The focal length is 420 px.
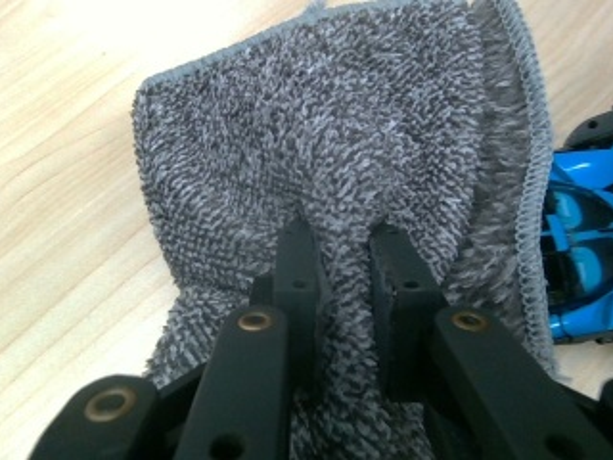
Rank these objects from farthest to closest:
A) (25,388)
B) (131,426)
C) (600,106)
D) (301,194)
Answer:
(600,106)
(25,388)
(301,194)
(131,426)

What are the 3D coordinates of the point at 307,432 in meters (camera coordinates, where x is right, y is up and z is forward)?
(0.000, -0.040, 0.081)

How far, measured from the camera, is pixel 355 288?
9.1 centimetres

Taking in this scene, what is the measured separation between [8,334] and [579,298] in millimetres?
198

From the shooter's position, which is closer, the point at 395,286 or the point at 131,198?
the point at 395,286

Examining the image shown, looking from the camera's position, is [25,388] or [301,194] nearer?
[301,194]

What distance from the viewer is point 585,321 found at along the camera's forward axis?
130mm

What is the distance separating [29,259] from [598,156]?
0.213 m

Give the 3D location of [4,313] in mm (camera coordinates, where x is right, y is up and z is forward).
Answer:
(-113, -31, 153)

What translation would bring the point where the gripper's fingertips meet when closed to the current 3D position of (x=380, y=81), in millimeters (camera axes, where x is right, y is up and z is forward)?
(13, 49, 2)

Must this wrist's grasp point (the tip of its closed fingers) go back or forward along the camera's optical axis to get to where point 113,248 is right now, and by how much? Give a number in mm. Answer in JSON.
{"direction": "forward", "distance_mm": 47}

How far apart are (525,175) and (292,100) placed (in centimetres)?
6.1

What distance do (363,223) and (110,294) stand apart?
0.357 ft

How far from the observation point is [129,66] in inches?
7.27

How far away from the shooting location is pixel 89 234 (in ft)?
0.531

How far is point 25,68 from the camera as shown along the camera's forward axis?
0.605 ft

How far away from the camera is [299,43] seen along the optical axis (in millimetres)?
119

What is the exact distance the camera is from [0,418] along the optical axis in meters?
0.143

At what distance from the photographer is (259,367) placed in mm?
61

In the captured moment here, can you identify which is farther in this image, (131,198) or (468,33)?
(131,198)

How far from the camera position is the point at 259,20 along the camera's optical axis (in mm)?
192

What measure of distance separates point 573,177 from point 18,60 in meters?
0.235

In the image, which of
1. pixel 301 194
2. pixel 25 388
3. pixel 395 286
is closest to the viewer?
pixel 395 286

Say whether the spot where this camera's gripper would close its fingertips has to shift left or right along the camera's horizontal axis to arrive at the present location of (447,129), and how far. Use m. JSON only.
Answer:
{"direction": "right", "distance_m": 0.029}

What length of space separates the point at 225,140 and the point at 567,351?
0.457 feet

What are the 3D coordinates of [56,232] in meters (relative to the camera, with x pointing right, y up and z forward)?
(-0.099, -0.001, 0.162)

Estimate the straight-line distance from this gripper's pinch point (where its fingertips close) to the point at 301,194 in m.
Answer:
0.024
